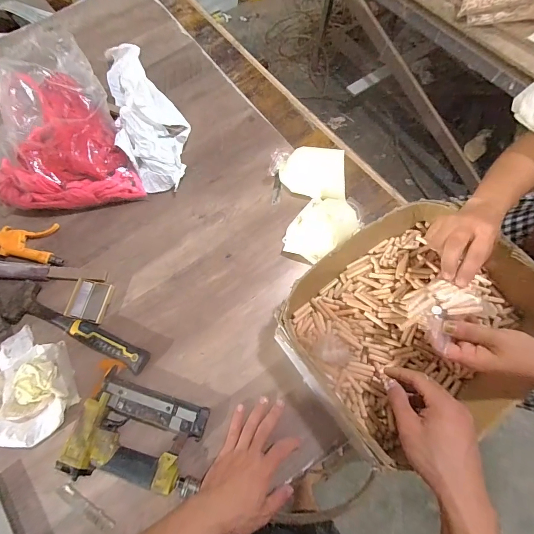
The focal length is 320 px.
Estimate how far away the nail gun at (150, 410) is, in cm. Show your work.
Edge pixels: (73, 428), (199, 486)
Physical span ≈ 21.1 cm
Span in pixels = sqrt((199 - 73)^2 + (486 - 428)^2) = 139 px
Distance = focal length * physical span / span in pixels = 320 * 21.1 / 139 = 48.6 cm
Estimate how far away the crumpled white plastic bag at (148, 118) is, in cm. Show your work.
Edge pixels: (105, 51), (184, 175)
Physical span ≈ 32.2 cm
Span in pixels = sqrt((184 - 105)^2 + (175 - 51)^2) = 147 px
Distance = focal length * physical span / span in pixels = 320 * 32.2 / 147 = 70.1 cm
